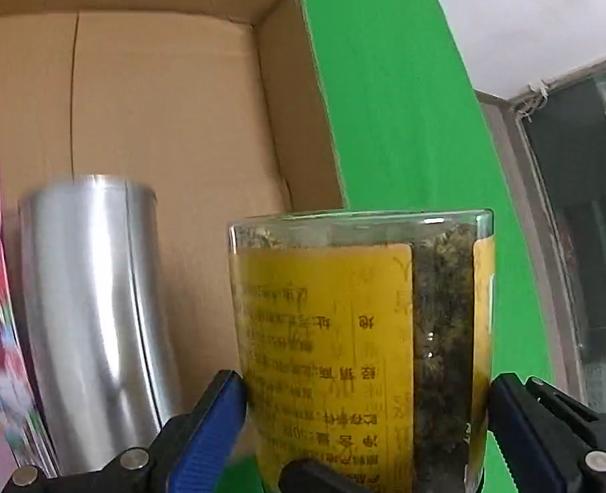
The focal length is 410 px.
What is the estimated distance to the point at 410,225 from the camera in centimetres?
9.0

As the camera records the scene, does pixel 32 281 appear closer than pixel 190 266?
Yes

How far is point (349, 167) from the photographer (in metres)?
0.41

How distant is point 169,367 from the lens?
0.654ft

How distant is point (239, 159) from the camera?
0.32 meters

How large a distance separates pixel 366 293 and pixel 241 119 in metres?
0.27

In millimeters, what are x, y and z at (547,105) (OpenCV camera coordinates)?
(1240, -757, 1762)

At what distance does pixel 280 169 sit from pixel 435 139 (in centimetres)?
26.4

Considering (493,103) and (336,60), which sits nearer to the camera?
(336,60)

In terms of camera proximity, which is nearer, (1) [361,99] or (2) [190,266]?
(2) [190,266]

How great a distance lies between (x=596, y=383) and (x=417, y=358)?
2.31 meters

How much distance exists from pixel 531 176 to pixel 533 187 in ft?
0.18

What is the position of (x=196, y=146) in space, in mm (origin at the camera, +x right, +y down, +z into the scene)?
(-84, -77, 303)

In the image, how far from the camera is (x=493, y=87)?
162.4 cm

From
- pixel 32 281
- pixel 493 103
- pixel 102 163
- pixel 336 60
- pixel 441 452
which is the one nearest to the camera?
pixel 441 452

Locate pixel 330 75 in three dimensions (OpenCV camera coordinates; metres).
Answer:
(0.026, -0.190, 0.429)

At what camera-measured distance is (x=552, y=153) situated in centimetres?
179.4

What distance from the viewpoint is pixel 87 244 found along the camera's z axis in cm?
18.0

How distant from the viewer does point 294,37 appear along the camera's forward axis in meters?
0.32

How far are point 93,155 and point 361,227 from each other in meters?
0.25

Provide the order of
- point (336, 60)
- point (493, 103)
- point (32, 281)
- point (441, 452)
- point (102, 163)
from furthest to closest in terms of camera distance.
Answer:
point (493, 103), point (336, 60), point (102, 163), point (32, 281), point (441, 452)

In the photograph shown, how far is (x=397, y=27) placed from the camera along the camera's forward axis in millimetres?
524

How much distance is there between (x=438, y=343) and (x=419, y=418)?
20 millimetres
